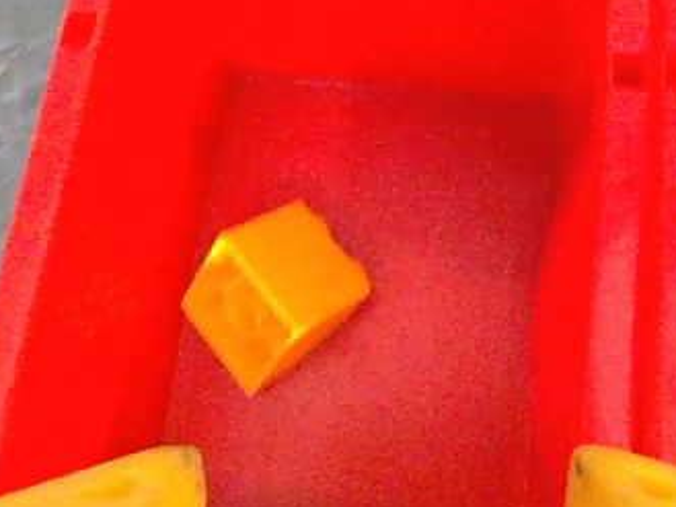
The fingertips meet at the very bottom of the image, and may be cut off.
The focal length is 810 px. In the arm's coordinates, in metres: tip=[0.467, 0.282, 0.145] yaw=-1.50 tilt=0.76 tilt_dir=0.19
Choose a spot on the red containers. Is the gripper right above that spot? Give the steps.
Red containers: pixel (635, 171)
Spot straight below the gripper: (440, 458)
Error right in the image ~ 0.041 m
Error up in the image ~ 0.052 m
Image right, in the arm's axes = (cos(yaw), sin(yaw)) = (cos(-1.50), sin(-1.50)) = (0.071, -0.997)
Image up, in the arm's axes = (-sin(yaw), cos(yaw)) = (0.997, 0.071)
Move = error right * image right + error up * image up = 0.041 * (0.071, -0.997) + 0.052 * (0.997, 0.071) = (0.055, -0.037) m
New position = tip + move = (0.467, 0.282) + (0.055, -0.037) = (0.522, 0.245) m
Length of the move = sqrt(0.055**2 + (-0.037)**2) = 0.066 m
Lined up (within 0.02 m)? 0.066 >= 0.02, so no
